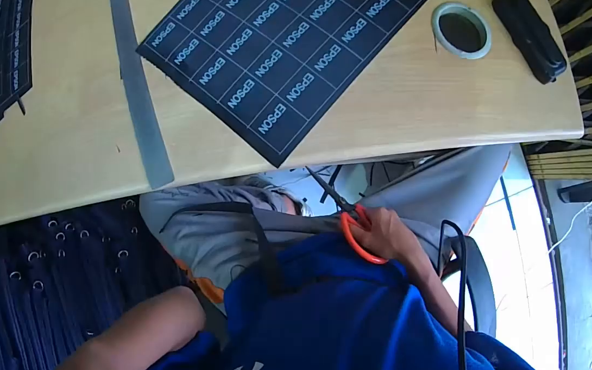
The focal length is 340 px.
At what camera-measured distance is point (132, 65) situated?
319 millimetres

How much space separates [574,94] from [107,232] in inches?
38.23

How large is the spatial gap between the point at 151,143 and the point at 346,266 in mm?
317

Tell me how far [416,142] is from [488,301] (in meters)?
0.351

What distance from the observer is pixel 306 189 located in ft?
3.366

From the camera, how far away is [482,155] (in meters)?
0.529

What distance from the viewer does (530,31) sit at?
0.262 meters

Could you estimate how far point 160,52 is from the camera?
0.317 m

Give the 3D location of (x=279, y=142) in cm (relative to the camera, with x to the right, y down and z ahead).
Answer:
(-1.5, -3.9, 30.6)

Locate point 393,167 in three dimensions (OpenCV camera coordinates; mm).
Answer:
(305, -59, 1024)

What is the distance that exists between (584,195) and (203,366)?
1338 mm

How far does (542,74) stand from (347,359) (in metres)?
0.342

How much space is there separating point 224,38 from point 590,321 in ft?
5.591

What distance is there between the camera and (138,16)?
322 mm

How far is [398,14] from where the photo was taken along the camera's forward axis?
0.977ft

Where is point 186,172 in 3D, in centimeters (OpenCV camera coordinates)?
(-10.7, -1.3, 31.7)

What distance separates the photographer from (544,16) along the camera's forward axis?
269 mm

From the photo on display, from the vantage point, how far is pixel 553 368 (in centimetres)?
96.5
